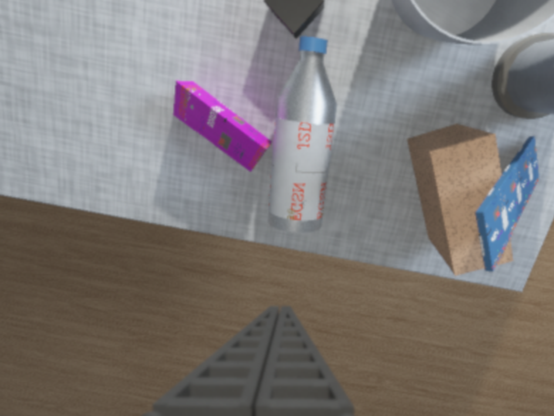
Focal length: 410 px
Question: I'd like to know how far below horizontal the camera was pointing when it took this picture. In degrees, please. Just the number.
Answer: 73

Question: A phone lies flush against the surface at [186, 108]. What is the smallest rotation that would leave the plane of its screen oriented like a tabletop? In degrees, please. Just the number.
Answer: 53

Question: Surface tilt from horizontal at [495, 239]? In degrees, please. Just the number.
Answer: 54

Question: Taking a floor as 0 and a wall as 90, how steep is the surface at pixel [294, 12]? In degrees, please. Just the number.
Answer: 0

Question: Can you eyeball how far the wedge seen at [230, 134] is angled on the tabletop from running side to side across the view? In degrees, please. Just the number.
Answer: 36

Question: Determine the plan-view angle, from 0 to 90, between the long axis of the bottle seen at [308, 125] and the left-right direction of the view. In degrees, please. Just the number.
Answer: 85

